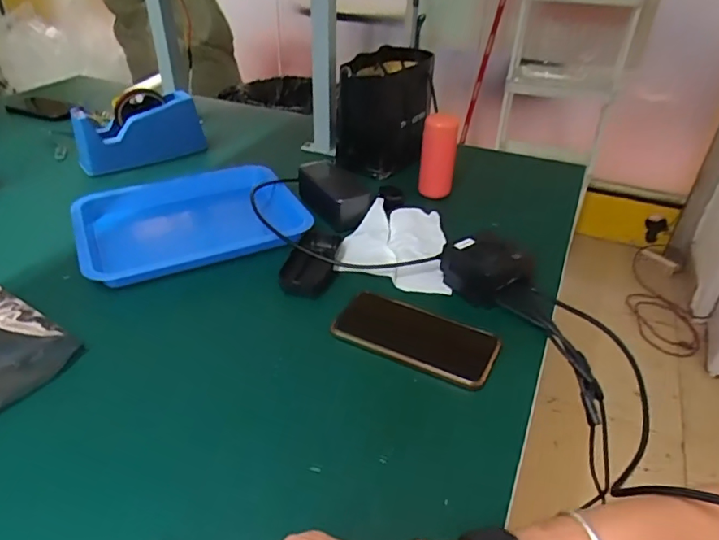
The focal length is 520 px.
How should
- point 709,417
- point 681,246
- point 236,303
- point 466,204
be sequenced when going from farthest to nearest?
point 681,246, point 709,417, point 466,204, point 236,303

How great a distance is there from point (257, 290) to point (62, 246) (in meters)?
0.32

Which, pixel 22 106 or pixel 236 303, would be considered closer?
pixel 236 303

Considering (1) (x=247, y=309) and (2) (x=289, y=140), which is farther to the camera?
(2) (x=289, y=140)

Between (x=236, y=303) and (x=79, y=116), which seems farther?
(x=79, y=116)

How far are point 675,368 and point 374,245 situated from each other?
1.57m

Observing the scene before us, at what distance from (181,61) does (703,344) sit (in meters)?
1.88

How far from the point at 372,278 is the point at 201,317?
0.677 feet

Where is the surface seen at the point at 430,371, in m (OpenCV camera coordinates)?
(0.069, 0.098, 0.503)

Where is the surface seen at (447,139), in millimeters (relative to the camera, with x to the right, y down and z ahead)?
(130, -193, 766)

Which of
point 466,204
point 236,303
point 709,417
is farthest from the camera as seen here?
point 709,417

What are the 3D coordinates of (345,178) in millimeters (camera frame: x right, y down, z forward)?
(-22, -146, 830)

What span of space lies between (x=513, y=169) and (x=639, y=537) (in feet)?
2.59

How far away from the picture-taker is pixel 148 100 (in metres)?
0.89

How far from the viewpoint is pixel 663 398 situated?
1.75 meters

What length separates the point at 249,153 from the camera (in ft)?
3.75

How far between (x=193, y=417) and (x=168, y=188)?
0.38m

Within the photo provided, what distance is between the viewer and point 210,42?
7.876 ft

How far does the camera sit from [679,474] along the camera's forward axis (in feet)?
4.39

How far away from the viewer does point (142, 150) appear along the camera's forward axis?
2.860 ft

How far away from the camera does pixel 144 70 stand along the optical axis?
2.31 m

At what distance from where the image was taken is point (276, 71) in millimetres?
2561

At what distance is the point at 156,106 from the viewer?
33.99 inches
